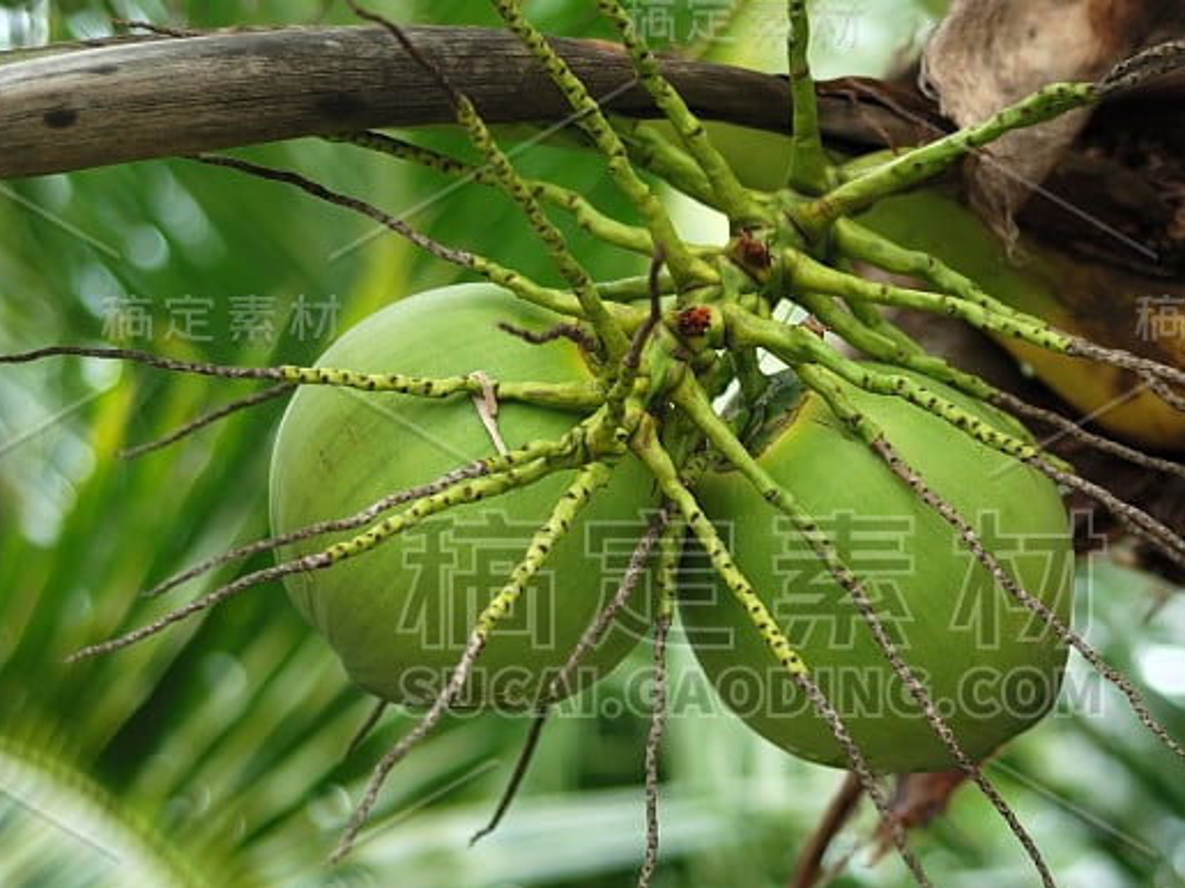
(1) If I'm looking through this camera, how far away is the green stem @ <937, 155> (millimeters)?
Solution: Roughly 1435 millimeters.
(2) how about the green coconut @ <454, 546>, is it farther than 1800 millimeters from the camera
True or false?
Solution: False.
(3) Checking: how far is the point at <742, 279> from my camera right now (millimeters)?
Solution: The point at <742, 279> sits about 1417 millimeters away.
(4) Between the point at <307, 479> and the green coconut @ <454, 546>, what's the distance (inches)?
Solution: About 3.9 inches apart.
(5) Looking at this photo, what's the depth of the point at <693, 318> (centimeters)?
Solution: Somewhere near 136.7 centimeters.
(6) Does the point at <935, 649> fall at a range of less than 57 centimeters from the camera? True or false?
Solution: False.
